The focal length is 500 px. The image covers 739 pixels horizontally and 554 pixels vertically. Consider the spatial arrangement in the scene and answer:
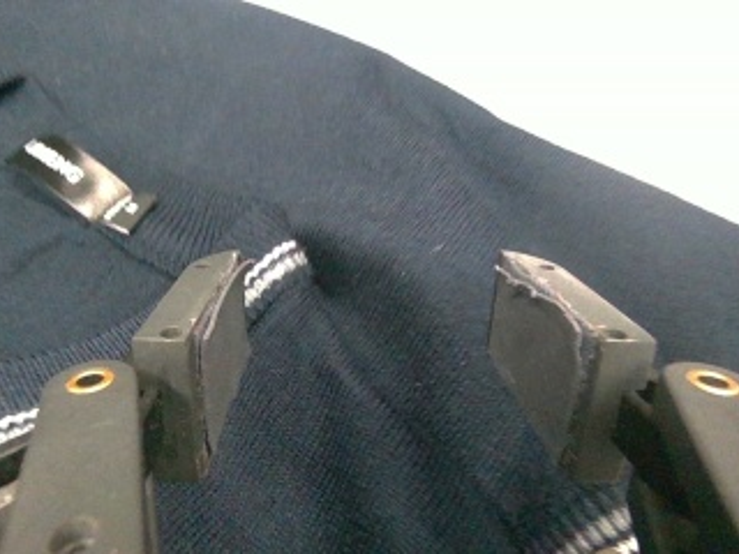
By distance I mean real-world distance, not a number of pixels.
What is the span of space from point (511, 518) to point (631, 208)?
0.108 meters

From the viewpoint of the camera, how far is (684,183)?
0.667ft

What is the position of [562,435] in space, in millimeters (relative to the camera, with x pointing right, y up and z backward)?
(29, -24, -80)

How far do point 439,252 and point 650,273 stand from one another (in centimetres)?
6.0

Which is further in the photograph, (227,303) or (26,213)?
(26,213)

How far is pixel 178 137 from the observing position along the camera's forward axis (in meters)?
0.183

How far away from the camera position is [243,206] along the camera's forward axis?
0.530 ft

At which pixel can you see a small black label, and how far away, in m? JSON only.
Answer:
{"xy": [79, 181], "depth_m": 0.159}

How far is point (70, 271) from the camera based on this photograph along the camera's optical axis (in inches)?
5.74

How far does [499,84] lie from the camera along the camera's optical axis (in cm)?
23.1

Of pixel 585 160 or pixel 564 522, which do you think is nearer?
pixel 564 522

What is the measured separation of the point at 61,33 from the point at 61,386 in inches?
8.70

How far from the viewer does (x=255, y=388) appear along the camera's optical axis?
0.353 ft

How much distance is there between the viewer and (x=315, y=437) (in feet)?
0.343

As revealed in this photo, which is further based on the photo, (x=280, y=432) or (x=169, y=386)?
(x=280, y=432)

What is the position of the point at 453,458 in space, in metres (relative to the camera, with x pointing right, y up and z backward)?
(0.016, -0.035, -0.099)

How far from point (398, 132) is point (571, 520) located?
131 millimetres

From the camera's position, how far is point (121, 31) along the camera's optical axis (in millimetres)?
216
